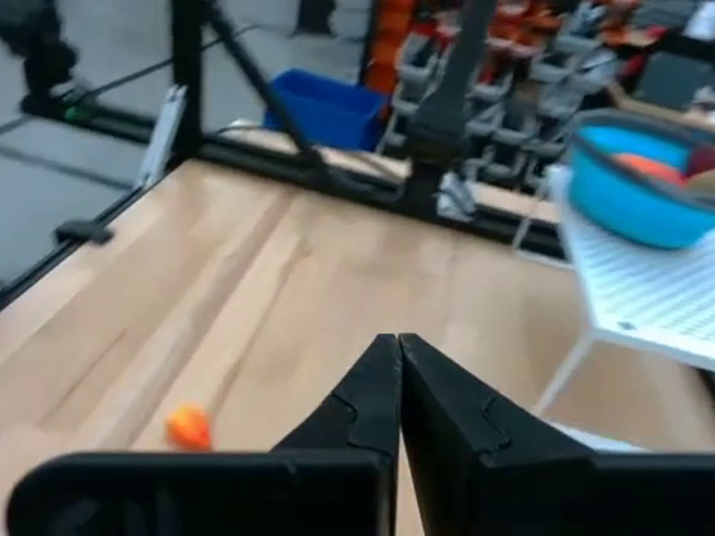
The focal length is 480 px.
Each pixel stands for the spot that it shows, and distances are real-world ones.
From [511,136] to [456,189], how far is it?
5.170ft

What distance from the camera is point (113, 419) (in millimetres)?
378

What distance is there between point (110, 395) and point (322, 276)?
0.856 ft

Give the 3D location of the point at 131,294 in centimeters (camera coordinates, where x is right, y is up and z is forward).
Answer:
(-23.3, -2.7, 49.1)

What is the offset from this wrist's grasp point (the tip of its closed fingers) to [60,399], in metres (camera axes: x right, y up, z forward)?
(-0.250, -0.088, 0.273)

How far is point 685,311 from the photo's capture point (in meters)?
0.409

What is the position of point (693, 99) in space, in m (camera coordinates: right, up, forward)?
(1.314, 0.662, 1.898)

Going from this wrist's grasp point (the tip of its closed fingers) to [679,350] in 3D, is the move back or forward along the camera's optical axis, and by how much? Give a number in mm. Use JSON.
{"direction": "forward", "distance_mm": 261}

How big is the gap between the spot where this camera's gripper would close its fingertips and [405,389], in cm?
2.5

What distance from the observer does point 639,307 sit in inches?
15.84

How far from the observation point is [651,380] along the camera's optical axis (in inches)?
21.26

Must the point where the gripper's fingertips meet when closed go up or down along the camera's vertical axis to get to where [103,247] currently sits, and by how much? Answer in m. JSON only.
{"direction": "up", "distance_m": 0.042}

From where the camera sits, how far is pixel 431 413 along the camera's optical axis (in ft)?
0.247

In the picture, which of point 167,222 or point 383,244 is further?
point 383,244

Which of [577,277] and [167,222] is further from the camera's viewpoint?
[167,222]

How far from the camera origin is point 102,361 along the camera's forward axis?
420mm

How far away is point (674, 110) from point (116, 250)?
2.155m

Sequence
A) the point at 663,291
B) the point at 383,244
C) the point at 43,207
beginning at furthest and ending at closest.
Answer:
1. the point at 43,207
2. the point at 383,244
3. the point at 663,291

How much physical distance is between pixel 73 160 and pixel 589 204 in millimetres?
2338

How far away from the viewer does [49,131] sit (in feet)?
7.694

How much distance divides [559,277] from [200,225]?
487mm

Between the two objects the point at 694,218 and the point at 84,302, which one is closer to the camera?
the point at 694,218

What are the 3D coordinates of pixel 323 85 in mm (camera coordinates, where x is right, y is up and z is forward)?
(-169, 910, 2404)

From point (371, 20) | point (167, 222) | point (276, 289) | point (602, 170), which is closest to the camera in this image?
point (602, 170)

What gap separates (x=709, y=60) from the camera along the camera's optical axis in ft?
6.042

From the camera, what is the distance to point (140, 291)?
497 millimetres

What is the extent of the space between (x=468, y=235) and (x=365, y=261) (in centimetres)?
18.7
